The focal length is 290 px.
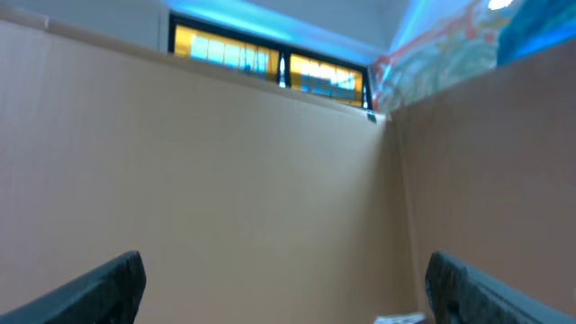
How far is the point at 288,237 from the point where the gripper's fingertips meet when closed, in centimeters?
73.3

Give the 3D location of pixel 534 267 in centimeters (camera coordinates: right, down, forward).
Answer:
(65.6, 28.0, 77.1)

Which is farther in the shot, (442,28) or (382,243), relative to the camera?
(442,28)

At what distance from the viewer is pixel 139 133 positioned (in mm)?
660

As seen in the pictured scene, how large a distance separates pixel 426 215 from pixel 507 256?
10.46 inches

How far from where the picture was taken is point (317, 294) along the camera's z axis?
2.708 feet

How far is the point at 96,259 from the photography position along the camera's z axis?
1.835ft

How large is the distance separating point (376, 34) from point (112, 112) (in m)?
2.732

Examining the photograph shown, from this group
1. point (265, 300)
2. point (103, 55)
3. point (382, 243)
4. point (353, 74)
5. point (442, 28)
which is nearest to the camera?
point (103, 55)

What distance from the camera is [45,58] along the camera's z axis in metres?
0.588

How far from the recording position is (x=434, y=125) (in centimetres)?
101.6

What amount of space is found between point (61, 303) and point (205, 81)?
77.0cm

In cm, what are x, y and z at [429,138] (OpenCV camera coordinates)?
(49.8, -8.7, 102.7)

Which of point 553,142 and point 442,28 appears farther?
point 442,28

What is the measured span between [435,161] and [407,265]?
0.393 m

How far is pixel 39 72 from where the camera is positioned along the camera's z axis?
578mm

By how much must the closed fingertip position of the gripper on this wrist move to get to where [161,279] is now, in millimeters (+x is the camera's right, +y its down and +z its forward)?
(-269, 214, 520)

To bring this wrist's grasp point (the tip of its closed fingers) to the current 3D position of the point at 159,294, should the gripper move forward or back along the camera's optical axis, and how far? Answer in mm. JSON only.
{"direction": "forward", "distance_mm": 512}

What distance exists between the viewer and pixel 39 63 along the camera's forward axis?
581 millimetres

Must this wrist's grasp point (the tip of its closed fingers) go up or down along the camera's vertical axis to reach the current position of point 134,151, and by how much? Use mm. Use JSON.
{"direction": "up", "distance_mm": 59}

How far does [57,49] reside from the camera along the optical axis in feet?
1.980

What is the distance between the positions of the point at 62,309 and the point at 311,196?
83.2 centimetres

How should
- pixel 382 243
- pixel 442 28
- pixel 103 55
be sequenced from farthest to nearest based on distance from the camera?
pixel 442 28 → pixel 382 243 → pixel 103 55

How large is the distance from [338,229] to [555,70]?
0.728 m

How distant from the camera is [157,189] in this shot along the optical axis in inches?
25.79

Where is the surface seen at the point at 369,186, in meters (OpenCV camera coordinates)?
(0.285, 0.084, 1.029)

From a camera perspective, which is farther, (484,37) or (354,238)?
(484,37)
